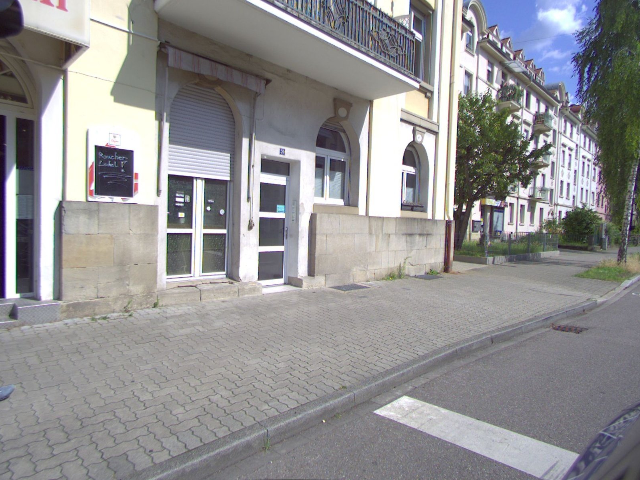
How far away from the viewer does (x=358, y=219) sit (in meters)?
9.07

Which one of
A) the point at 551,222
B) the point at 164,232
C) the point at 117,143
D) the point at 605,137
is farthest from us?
the point at 551,222

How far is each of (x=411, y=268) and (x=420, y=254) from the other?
585 millimetres

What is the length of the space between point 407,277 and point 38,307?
806 cm

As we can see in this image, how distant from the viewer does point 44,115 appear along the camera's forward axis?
466 centimetres

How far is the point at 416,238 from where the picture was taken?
1098 centimetres

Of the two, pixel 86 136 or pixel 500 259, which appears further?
pixel 500 259

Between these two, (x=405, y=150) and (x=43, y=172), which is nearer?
(x=43, y=172)

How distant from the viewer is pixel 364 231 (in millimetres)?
9253

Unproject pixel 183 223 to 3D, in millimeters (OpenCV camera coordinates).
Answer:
(-2250, -272, 6396)

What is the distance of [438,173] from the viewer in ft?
39.0

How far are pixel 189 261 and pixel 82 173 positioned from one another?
2160mm

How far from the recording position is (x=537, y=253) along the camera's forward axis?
19191mm

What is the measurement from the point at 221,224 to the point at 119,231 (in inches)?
89.6

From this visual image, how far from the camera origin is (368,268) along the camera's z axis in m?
9.46

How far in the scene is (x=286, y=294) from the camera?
284 inches

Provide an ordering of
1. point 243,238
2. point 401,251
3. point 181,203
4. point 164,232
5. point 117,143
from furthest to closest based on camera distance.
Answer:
point 401,251 → point 243,238 → point 181,203 → point 164,232 → point 117,143

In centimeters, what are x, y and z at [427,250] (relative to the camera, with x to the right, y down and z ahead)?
(304, 29, 1148)

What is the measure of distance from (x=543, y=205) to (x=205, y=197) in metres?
40.7

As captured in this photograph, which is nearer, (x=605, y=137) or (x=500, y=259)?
(x=500, y=259)

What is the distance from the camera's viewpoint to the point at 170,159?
6.12 meters

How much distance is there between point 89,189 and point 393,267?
24.0 feet

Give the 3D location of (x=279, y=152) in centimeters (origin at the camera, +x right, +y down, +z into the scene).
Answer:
(-77, -160, 745)
